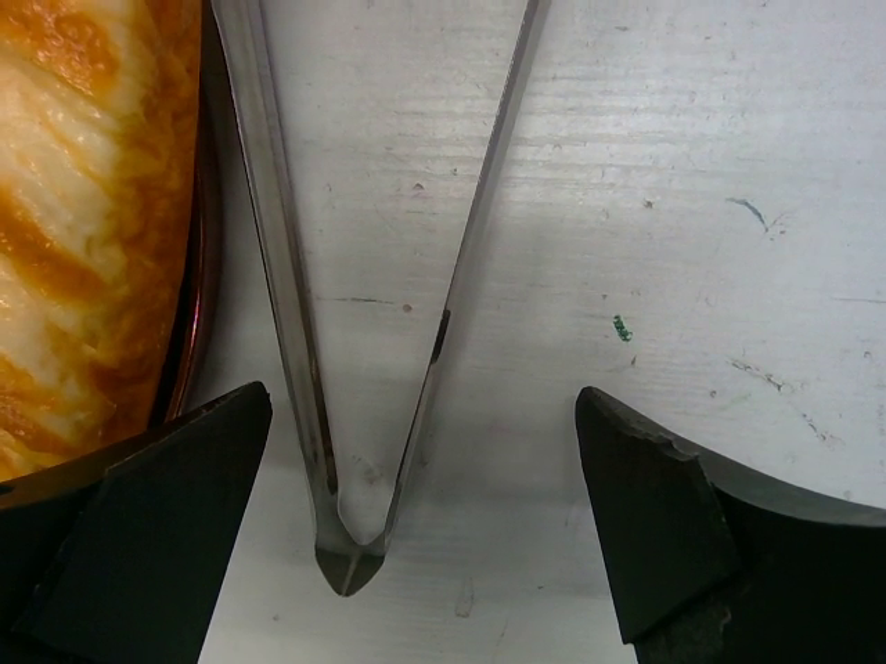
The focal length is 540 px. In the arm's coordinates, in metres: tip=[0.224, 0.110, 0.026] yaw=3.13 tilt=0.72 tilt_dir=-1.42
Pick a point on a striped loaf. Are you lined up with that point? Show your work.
Striped loaf: pixel (100, 75)
Going straight down, the gripper lands at: (430, 385)
Gap right in the image ≈ -0.044 m
Gap up in the image ≈ 0.069 m
Image right, in the arm's axes = (cos(yaw), sin(yaw)) = (cos(3.13), sin(3.13)) = (-1.000, 0.012)
Image up, in the arm's axes = (-sin(yaw), cos(yaw)) = (-0.012, -1.000)
Move = gap right × image right + gap up × image up = -0.044 × (-1.000, 0.012) + 0.069 × (-0.012, -1.000) = (0.043, -0.070) m
Goal = tip + move = (0.224, 0.110) + (0.043, -0.070) = (0.267, 0.040) m
Length of the move = √(0.043² + (-0.070)²) = 0.082 m
Lined up (within 0.02 m)? 0.082 ≥ 0.02, so no
